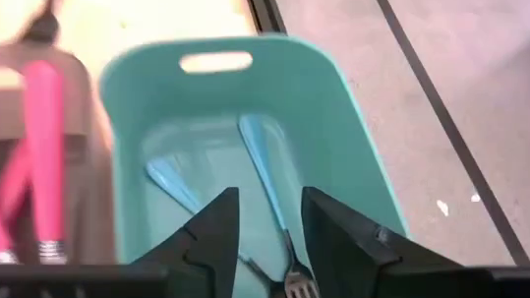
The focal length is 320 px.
gripper lateral delta to the teal bin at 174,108 = 5.6 cm left
the blue fork handle at 251,129 distance (gripper tips) = 14.0 cm
gripper advance to level with the teal bin = 12.4 cm
